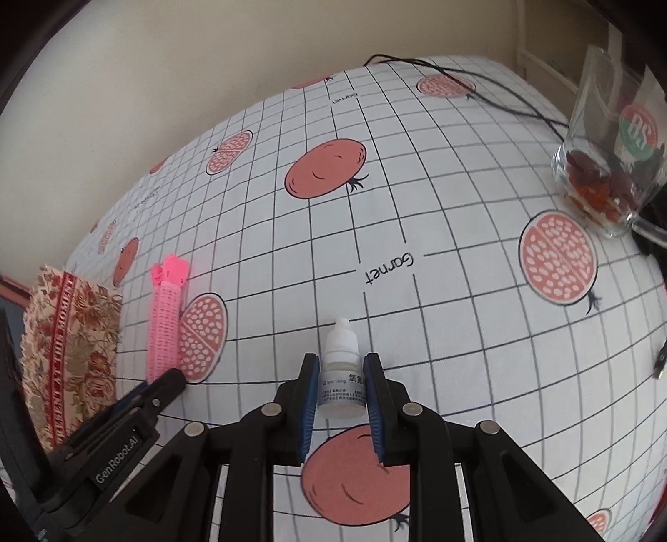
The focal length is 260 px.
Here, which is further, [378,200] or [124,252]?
[124,252]

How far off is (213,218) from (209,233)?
16 millimetres

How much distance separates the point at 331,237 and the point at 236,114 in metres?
0.29

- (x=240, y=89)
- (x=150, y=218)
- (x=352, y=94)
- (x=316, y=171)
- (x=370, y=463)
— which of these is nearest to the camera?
(x=370, y=463)

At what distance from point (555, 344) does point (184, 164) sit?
17.33 inches

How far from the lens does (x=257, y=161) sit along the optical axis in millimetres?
219

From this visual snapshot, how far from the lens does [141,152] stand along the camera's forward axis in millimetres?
345

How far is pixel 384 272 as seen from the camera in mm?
145

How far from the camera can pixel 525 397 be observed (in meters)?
0.10

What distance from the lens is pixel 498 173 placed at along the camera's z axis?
0.464 ft

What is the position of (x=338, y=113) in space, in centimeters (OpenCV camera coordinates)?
(0.0, -18.2, 21.1)

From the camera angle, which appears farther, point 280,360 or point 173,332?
point 173,332

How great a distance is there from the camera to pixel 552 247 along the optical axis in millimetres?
116

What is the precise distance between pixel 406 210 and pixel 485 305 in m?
0.08

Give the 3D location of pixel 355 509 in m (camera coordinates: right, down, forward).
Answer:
(0.009, 0.119, 0.105)

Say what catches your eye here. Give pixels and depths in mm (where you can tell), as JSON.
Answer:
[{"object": "glass mug", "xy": [605, 167]}, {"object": "black cable", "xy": [481, 95]}, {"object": "small white dropper bottle", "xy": [342, 371], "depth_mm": 111}]

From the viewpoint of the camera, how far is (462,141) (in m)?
0.16

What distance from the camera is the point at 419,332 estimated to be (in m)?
0.13
